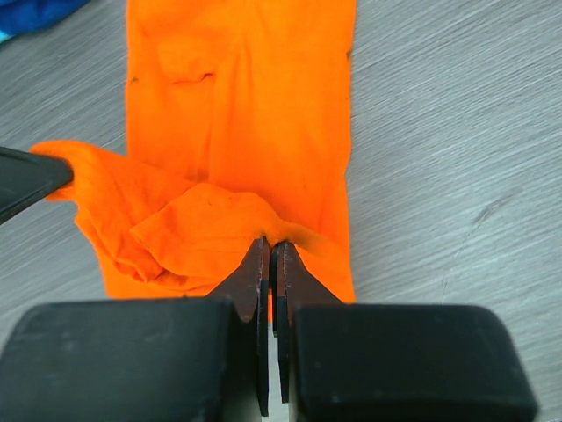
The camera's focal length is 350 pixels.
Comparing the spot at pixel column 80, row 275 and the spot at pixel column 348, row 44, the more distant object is the spot at pixel column 80, row 275.
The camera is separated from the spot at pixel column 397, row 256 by 25.7 cm.
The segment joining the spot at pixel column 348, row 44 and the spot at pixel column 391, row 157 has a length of 9.3 cm.
